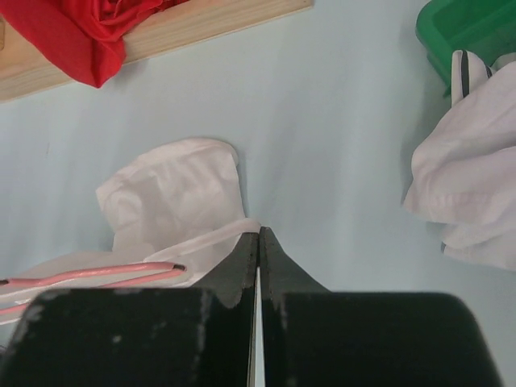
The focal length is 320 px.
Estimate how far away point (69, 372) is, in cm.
3.0
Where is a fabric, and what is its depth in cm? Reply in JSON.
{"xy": [463, 189], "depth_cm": 22.8}
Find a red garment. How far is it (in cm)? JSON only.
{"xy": [77, 34], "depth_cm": 35.2}
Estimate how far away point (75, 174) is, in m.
0.459
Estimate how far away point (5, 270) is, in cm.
49.6
